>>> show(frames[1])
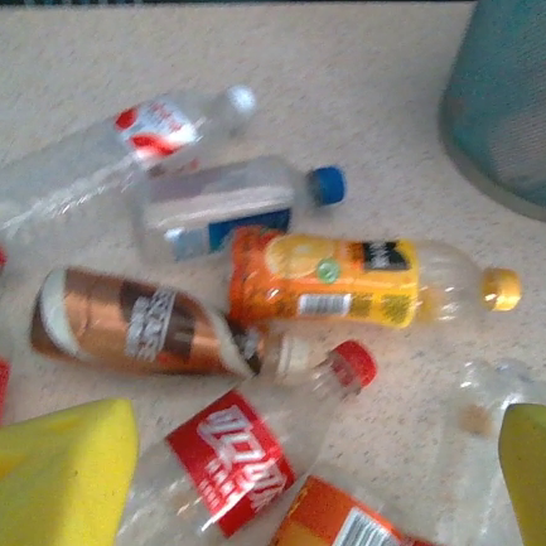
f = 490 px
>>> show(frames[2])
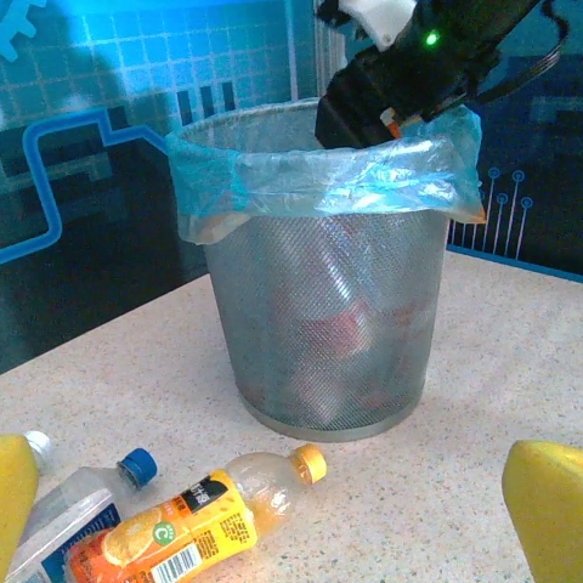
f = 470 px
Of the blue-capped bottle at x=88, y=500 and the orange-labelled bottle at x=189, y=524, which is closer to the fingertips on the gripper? orange-labelled bottle
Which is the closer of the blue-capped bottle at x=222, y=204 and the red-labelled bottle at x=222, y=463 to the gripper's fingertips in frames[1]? red-labelled bottle
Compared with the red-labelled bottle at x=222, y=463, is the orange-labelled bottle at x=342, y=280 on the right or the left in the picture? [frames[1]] right
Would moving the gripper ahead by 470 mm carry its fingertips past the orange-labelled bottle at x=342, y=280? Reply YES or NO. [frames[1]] YES.
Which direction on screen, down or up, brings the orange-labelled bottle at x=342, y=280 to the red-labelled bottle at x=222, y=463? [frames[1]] down
